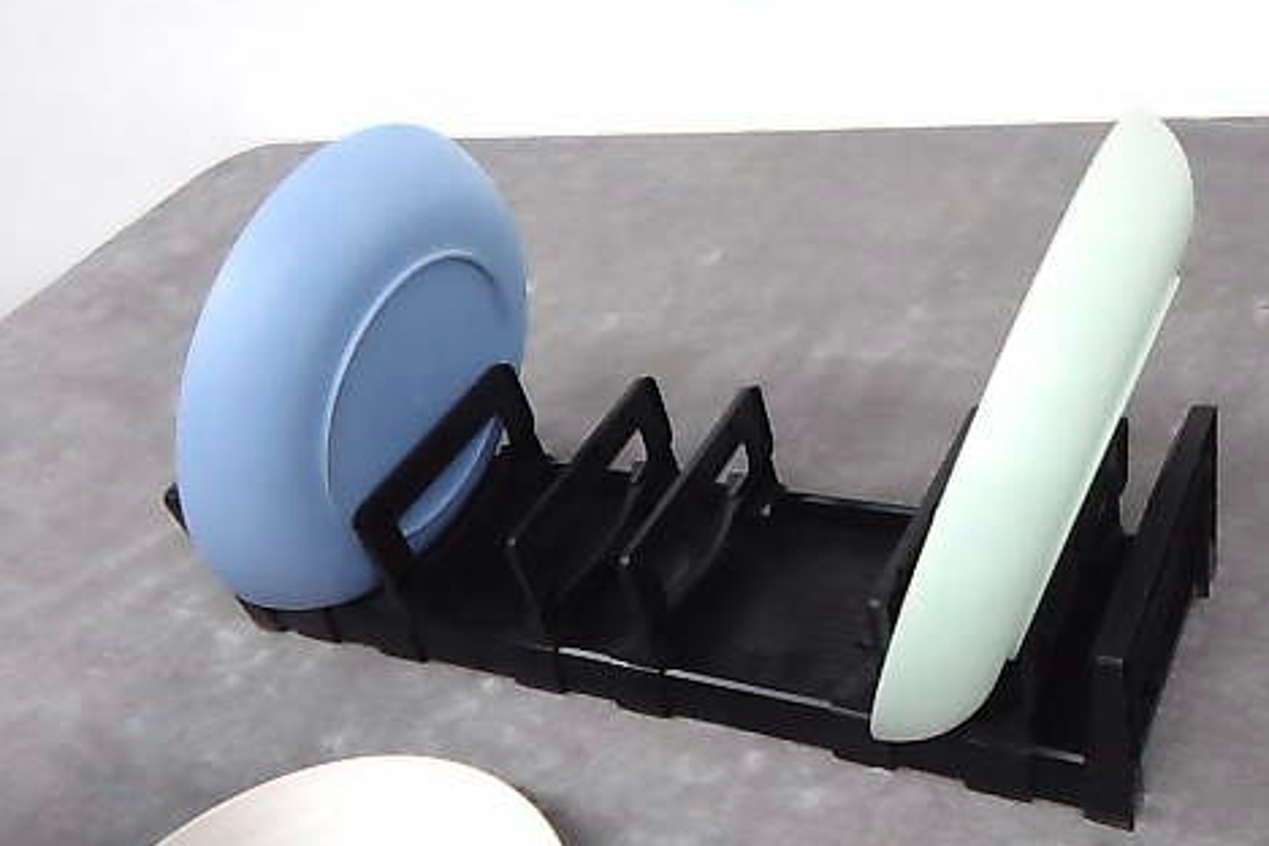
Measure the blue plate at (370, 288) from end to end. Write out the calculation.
Real size ≈ 17.7 cm
Edges: (206, 563), (471, 159)
Size in pixels = √((471 - 206)² + (563 - 159)²) = 483 px
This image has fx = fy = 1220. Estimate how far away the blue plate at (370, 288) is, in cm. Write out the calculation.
Depth = focal length × real size / size in pixels = 1220 × 17.7 / 483 = 44.7 cm
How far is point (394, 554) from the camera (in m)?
0.485
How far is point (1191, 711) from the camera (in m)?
0.410
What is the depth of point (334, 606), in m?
0.500
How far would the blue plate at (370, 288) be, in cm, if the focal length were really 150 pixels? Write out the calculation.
Depth = focal length × real size / size in pixels = 150 × 17.7 / 483 = 5.5 cm
